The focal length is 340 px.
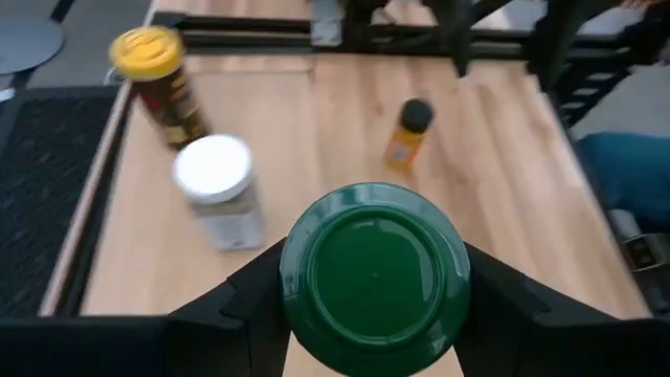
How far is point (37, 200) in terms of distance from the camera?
0.604 metres

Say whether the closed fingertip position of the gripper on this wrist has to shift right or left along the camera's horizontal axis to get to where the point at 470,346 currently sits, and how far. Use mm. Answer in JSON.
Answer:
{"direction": "right", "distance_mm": 21}

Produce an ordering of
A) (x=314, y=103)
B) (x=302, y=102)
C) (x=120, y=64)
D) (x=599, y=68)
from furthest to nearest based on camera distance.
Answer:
(x=599, y=68) → (x=314, y=103) → (x=302, y=102) → (x=120, y=64)

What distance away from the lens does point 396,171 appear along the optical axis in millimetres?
535

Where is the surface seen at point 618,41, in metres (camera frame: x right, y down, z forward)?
(0.614, -0.330, 0.735)

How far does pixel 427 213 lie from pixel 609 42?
93.6 cm

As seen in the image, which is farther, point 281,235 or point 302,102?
point 302,102

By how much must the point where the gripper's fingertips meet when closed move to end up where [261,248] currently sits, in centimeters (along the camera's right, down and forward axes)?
(-7.8, 3.1, 19.4)

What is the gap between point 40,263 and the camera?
550mm

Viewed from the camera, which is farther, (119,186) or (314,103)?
(314,103)

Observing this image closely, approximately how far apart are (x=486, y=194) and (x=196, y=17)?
619 mm

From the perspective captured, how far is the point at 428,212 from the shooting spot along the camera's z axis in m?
0.081

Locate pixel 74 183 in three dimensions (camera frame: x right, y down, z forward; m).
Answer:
(-0.490, -0.016, 0.626)

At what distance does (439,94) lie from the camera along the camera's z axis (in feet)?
2.098

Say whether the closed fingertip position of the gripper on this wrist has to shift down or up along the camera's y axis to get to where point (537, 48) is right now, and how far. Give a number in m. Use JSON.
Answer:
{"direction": "up", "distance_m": 0.144}

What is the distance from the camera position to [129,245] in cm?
29.3

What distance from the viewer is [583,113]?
2.729 ft

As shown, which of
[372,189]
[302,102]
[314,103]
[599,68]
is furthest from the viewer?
[599,68]

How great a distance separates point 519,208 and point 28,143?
908 mm

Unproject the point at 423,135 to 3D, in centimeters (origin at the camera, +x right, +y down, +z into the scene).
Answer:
(11.7, -7.7, 46.2)

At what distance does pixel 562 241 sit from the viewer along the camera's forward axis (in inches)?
19.93

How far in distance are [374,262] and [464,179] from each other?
509mm

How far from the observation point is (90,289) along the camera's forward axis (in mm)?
273

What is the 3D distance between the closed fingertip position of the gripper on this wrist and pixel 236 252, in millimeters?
216

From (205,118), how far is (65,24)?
192.8cm

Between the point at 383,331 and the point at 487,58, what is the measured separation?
765 mm

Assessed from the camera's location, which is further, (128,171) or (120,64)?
(128,171)
